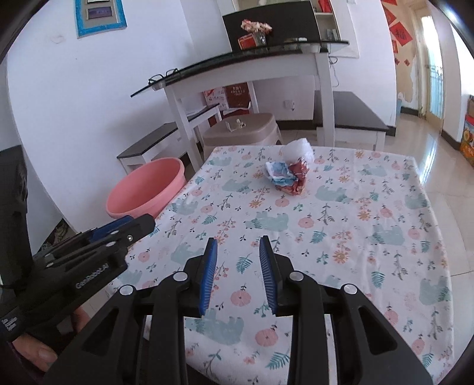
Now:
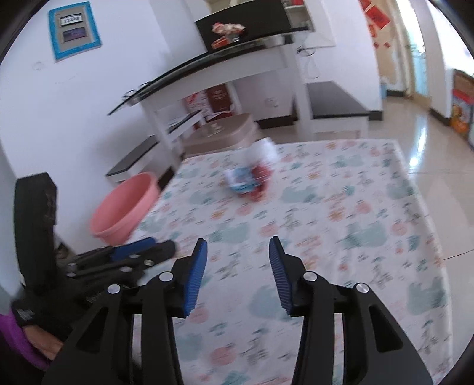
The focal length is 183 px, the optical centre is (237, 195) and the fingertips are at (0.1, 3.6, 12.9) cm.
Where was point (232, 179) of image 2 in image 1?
[271, 172]
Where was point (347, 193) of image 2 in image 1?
[372, 198]
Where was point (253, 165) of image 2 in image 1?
[291, 162]
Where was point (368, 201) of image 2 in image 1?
[390, 207]
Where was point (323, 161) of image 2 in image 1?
[352, 167]
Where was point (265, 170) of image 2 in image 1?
[304, 167]
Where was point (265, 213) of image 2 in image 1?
[302, 207]
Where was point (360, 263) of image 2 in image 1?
[384, 257]
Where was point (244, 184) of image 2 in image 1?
[283, 177]
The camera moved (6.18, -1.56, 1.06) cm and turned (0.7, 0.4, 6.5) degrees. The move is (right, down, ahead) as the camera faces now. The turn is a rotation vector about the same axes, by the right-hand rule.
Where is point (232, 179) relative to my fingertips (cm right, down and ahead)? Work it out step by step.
Same point in image 1: (271, 172)
Lens distortion: small
Corrected for the turn = (271, 172) rotated by (-0.7, -0.4, -6.5) degrees = (267, 171)
Parallax in x = 267 − 232 = 35 px
Pixels from centre = 267 − 237 = 30 px
Depth = (focal length × move right − pixels from centre × move ahead) / parallax = (183 × 6.18 − 30 × 1.06) / 35 = (1130.94 − 31.8) / 35 = 1099.14 / 35 = 31.4 cm
Right of the camera = (x − centre x) × depth / focal length = (232 − 237) × 31.4 / 183 = -0.9 cm
Down from the camera = (y − centre y) × depth / focal length = (179 − 195) × 31.4 / 183 = -2.7 cm
Offset = (right, down, depth) − fingertips = (-0.9, -2.7, 31.4) − (0.1, 3.6, 12.9) = (-1.0, -6.3, 18.5) cm
Would closing now pinch that exact spot? no
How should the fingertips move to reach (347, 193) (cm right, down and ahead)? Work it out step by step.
Same point in image 1: (372, 198)
Lens distortion: too large to triangulate
Depth by eye ≈ 23.9 cm
Right of the camera ≈ 16.6 cm
Down from the camera ≈ -0.3 cm
Offset = (right, down, depth) − fingertips = (16.6, -0.3, 23.9) − (0.1, 3.6, 12.9) = (16.5, -3.9, 11.0) cm
Would closing now pinch that exact spot? no
